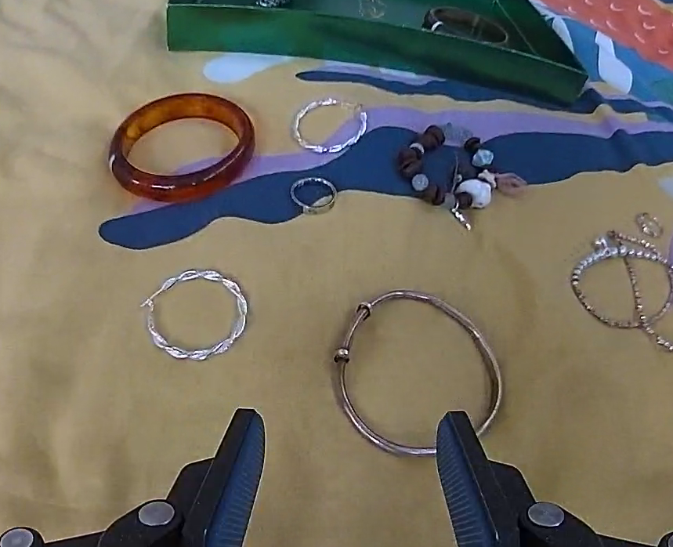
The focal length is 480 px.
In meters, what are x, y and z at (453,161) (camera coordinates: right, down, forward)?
(0.062, -0.060, 0.250)

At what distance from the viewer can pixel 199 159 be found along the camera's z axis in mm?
229

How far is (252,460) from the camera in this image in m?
0.101

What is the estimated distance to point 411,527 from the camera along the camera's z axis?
14.3 centimetres

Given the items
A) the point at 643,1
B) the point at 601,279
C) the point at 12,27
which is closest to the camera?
the point at 601,279

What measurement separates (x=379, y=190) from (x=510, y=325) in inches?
3.43

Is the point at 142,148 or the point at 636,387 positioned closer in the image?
the point at 636,387

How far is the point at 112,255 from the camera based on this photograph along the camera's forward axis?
19.1 centimetres

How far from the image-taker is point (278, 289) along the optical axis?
0.191 m

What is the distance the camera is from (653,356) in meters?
0.194

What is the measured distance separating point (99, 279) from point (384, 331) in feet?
0.389

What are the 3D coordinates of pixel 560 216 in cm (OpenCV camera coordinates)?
(12.3, -3.2, 24.4)

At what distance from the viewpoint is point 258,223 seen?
208 millimetres

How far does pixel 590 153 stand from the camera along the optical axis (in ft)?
0.938

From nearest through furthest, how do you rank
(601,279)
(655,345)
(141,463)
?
(141,463) < (655,345) < (601,279)

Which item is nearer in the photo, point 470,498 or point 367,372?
point 470,498

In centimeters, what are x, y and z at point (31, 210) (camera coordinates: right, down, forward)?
(-14.6, -3.2, 19.7)

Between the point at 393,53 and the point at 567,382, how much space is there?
0.757 ft

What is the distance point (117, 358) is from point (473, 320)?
143 mm

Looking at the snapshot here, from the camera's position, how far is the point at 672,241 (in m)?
0.246

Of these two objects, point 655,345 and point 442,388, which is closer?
point 442,388

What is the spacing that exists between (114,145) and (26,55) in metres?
0.158

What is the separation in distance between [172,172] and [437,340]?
14.6cm
